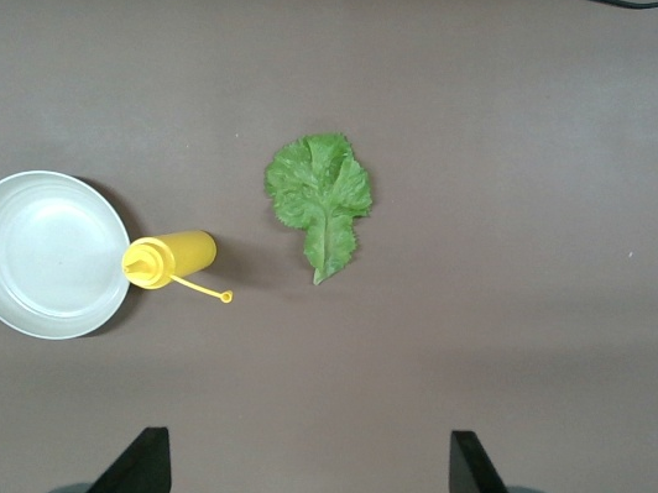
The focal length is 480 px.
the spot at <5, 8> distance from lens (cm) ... 56.3
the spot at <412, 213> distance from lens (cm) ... 56.2
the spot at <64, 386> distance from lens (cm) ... 60.9
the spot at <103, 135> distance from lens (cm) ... 57.2
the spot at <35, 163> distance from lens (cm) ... 58.0
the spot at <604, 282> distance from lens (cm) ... 55.7
